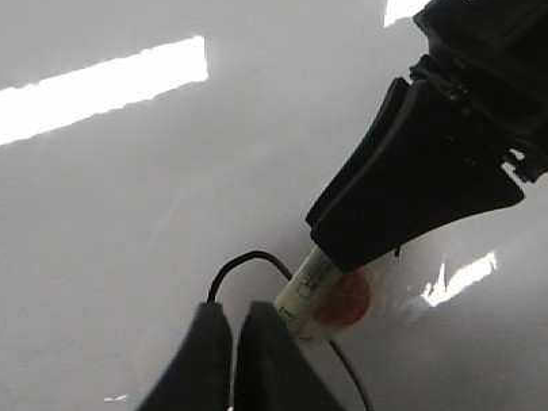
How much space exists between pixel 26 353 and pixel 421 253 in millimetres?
200

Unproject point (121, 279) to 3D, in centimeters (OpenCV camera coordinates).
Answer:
(-6.6, 3.2, 28.5)

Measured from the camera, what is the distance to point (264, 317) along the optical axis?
10.6 centimetres

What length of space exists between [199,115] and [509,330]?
0.635 feet

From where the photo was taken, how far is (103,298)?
279mm

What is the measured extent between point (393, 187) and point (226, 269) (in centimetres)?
9.8

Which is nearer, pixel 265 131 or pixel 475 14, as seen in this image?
pixel 475 14

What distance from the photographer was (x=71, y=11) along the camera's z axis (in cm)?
33.1

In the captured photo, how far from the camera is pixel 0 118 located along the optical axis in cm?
29.3

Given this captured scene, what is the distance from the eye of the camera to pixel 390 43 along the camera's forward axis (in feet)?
1.344

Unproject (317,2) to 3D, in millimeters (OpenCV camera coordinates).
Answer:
(26, -123, 400)

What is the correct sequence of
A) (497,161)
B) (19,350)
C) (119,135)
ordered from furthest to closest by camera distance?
(119,135), (19,350), (497,161)

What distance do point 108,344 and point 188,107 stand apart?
0.408 feet

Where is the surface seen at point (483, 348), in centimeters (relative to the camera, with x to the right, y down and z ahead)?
(10.4, 7.1, 34.7)

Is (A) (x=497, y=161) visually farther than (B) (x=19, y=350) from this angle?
No

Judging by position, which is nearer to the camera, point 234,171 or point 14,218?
point 14,218

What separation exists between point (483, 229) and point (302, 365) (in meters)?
0.308

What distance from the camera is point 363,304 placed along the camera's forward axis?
10.80 inches

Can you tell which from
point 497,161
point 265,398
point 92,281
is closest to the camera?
point 265,398

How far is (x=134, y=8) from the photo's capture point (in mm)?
346

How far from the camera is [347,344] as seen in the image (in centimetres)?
31.7

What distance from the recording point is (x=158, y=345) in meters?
0.281

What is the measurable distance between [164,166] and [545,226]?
22.6 centimetres
